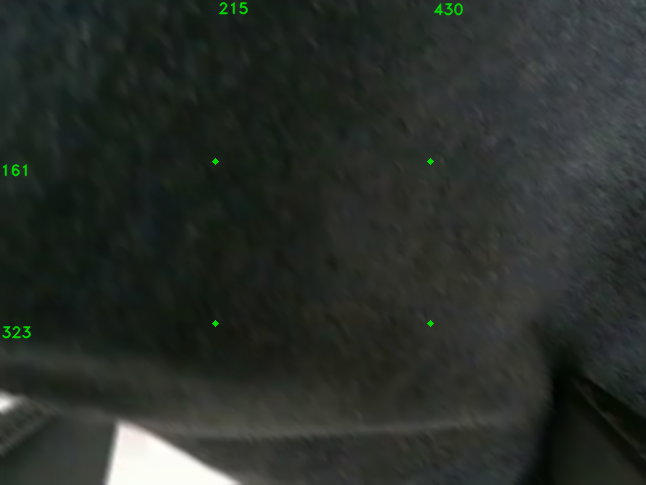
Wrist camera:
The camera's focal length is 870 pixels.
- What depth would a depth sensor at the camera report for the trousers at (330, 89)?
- 0.110 m
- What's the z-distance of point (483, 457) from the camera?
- 0.147 m
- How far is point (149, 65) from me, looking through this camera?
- 0.104 m
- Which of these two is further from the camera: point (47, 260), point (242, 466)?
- Point (242, 466)
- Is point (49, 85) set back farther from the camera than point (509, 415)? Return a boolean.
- False
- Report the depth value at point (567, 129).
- 0.121 m
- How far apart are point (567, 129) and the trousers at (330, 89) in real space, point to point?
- 0.035 m
